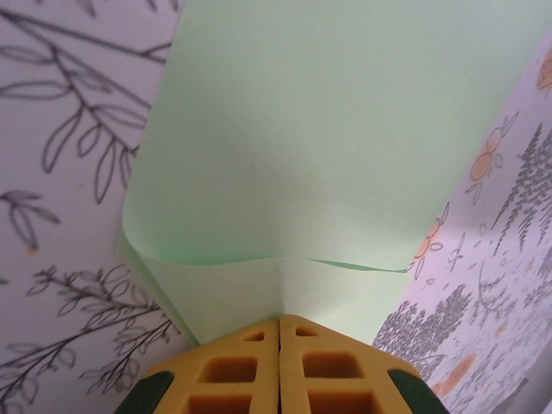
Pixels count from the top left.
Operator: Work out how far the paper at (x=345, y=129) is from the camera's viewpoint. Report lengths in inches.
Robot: About 3.1 inches from the camera.
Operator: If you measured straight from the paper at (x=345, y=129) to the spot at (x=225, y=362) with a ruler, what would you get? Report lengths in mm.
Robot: About 58 millimetres, straight-line.
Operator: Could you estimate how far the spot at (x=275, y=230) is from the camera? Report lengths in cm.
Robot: 7.9 centimetres, roughly.
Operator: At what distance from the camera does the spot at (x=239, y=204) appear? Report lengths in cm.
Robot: 7.0 centimetres.
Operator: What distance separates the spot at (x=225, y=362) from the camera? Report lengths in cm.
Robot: It's roughly 7.2 centimetres from the lens.
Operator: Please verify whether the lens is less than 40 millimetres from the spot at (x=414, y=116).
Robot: Nope
